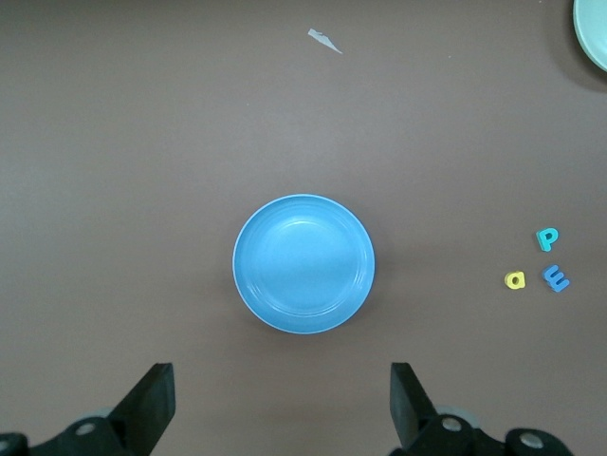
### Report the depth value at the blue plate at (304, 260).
about 53.0 centimetres

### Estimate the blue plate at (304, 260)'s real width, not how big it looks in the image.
about 19.6 centimetres

